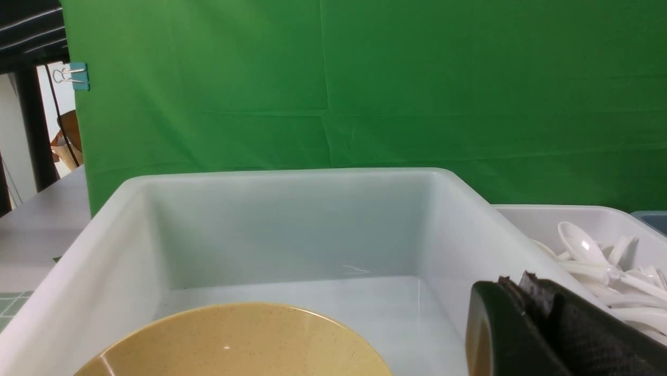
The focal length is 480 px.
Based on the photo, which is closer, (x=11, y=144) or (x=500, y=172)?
(x=500, y=172)

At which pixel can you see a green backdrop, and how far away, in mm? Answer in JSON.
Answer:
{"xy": [362, 91], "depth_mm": 598}

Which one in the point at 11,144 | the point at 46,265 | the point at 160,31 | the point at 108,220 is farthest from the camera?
the point at 11,144

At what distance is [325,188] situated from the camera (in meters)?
0.594

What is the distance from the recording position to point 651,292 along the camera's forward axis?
0.518 meters

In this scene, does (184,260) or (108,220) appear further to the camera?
(184,260)

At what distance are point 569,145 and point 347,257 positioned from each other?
325 millimetres

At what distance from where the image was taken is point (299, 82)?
23.22 inches

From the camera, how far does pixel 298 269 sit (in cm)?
62.4

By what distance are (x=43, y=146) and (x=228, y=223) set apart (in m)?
0.827

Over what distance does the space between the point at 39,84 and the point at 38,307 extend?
3.355 feet

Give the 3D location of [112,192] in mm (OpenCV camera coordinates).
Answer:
(-285, 6, 626)

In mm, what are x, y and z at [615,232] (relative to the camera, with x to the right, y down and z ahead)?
(372, 58, 640)

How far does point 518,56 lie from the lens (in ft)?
1.949

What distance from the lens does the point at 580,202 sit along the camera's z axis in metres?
0.669

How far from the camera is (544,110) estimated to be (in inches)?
24.40

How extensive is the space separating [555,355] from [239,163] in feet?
1.834

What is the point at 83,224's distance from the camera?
32.01 inches
